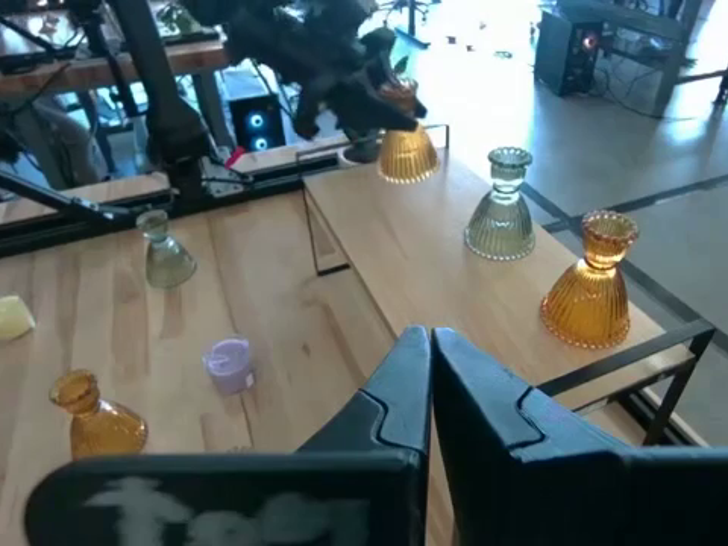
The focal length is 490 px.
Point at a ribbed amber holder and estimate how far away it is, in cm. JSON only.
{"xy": [584, 313], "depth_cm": 36.6}
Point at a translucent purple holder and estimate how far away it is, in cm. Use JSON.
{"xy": [228, 364], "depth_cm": 51.2}
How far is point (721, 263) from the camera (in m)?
2.006
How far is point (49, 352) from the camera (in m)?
0.570
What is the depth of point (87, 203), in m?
0.718
